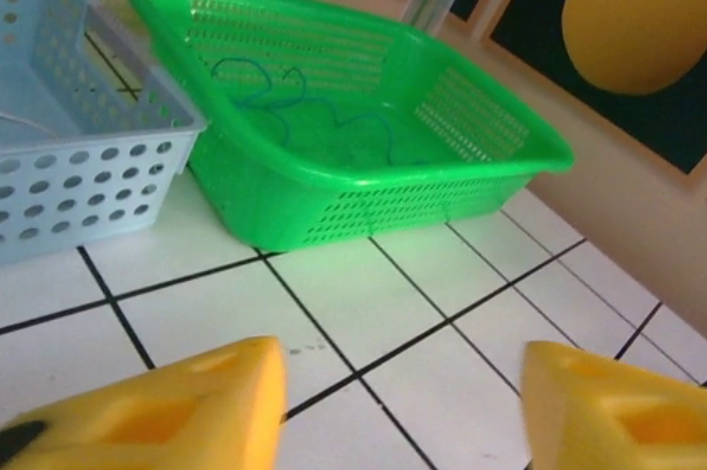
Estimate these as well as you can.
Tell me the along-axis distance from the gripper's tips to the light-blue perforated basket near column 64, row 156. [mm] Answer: 158 millimetres
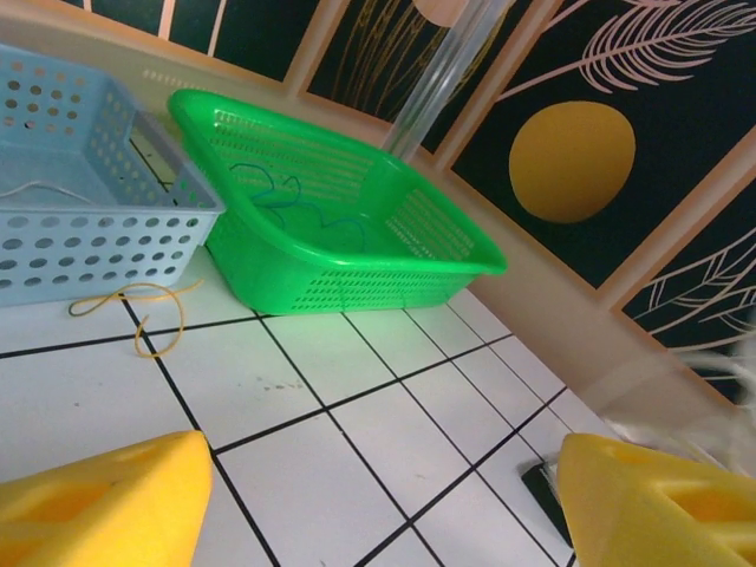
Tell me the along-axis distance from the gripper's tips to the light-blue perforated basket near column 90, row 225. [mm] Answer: 190 millimetres
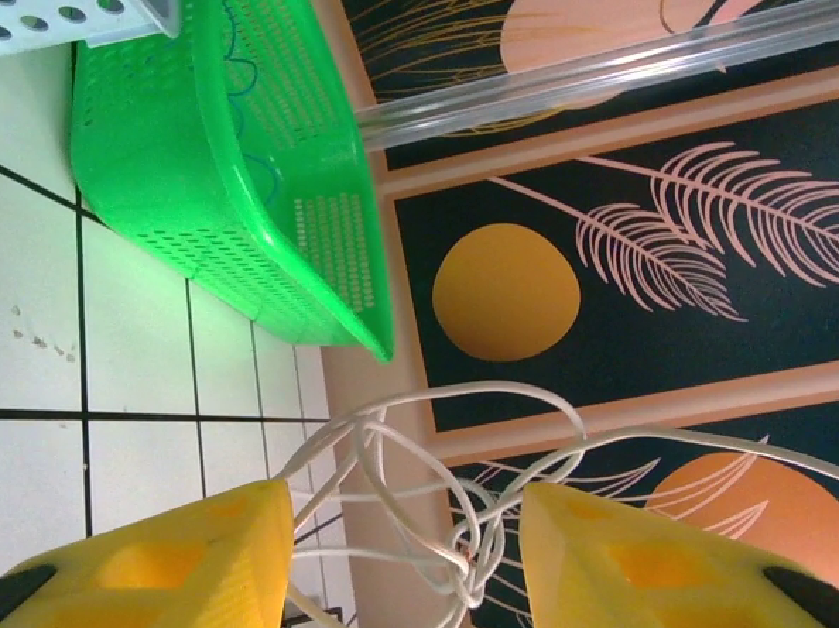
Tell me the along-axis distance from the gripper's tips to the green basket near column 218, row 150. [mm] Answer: 155 millimetres
